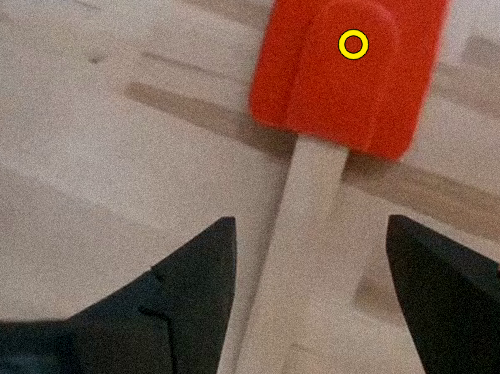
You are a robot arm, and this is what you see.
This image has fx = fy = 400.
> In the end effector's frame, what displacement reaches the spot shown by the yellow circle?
Right 0.016 m; up 0.044 m; forward 0.054 m.
